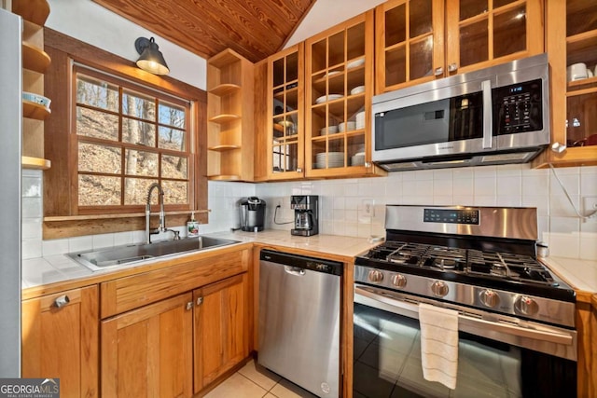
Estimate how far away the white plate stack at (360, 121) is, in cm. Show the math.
Edges: (360, 111), (360, 129)
True size ~ 12.1 cm
Size in pixels = 129 - 111 = 18 px
Focal length ~ 240 px
Distance from the camera = focal length * true size / size in pixels = 240 * 12.1 / 18 = 161.3 cm
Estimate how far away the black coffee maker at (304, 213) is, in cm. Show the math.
Edges: (304, 194), (304, 236)
True size ~ 34.4 cm
Size in pixels = 236 - 194 = 42 px
Distance from the camera = focal length * true size / size in pixels = 240 * 34.4 / 42 = 196.6 cm
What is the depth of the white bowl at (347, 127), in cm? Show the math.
Edges: (338, 127), (355, 124)
True size ~ 12.4 cm
Size in pixels = sqrt((355 - 338)**2 + (127 - 124)**2) = 17 px
Distance from the camera = focal length * true size / size in pixels = 240 * 12.4 / 17 = 175.1 cm
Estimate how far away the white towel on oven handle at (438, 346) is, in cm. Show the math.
Edges: (438, 306), (438, 382)
True size ~ 32.0 cm
Size in pixels = 382 - 306 = 76 px
Distance from the camera = focal length * true size / size in pixels = 240 * 32.0 / 76 = 101.1 cm
